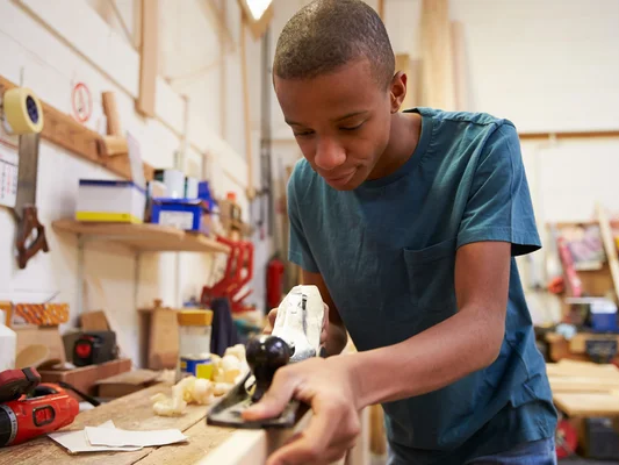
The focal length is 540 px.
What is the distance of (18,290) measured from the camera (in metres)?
1.73

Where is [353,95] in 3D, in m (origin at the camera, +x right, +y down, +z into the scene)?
(0.07, -0.20, 0.81)

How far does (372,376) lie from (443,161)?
0.58m

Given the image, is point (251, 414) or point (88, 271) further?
point (88, 271)

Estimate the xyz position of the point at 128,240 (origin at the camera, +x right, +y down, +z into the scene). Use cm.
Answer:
(-78, 3, 232)

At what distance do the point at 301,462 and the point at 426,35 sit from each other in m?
5.23

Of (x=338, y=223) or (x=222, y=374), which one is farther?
(x=222, y=374)

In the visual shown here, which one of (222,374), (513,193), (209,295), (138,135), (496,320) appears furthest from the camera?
(209,295)

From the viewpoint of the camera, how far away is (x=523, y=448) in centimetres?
109

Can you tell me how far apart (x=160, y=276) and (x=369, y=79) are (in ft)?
8.16

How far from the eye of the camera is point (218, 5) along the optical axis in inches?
180

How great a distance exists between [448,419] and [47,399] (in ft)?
2.67

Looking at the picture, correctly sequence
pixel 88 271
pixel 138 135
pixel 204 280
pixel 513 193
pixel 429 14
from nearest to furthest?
pixel 513 193
pixel 88 271
pixel 138 135
pixel 204 280
pixel 429 14

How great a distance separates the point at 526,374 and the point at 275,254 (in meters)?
4.74

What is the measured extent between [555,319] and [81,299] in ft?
15.0

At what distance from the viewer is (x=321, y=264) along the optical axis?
49.9 inches

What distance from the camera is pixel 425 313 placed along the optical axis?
1.12 meters

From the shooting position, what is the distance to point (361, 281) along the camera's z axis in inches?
46.1

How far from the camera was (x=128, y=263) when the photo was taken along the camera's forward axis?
103 inches

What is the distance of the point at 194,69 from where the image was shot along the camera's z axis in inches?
153

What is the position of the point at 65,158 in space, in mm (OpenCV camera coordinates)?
(-916, -277, 2013)

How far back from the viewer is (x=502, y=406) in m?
1.10

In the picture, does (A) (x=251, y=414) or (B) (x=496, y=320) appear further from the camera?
(B) (x=496, y=320)
